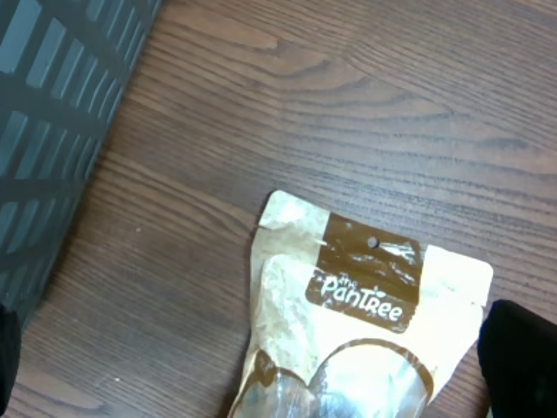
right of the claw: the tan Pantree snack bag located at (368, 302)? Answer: Yes
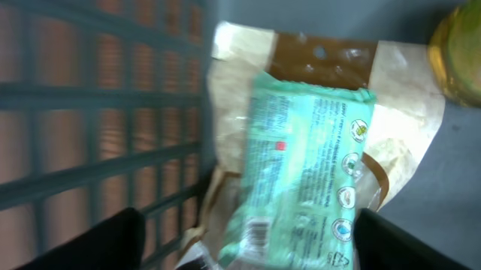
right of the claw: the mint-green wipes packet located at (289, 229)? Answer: Yes
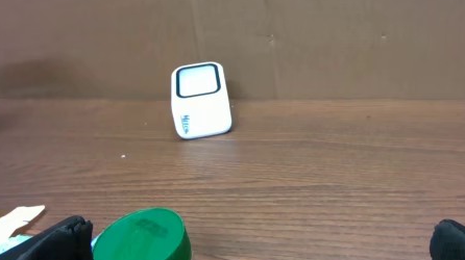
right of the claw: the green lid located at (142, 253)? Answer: No
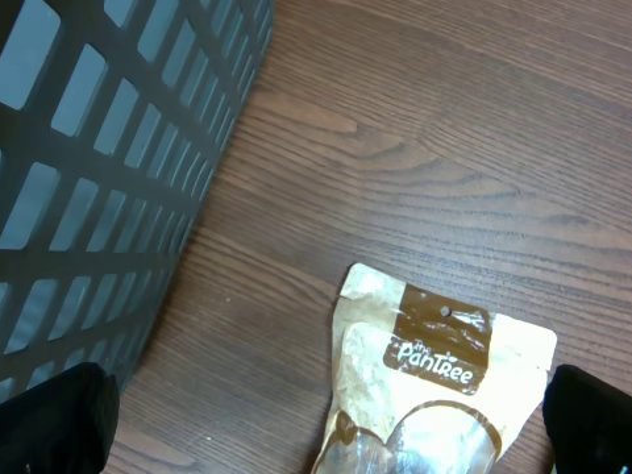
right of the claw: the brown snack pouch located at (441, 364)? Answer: Yes
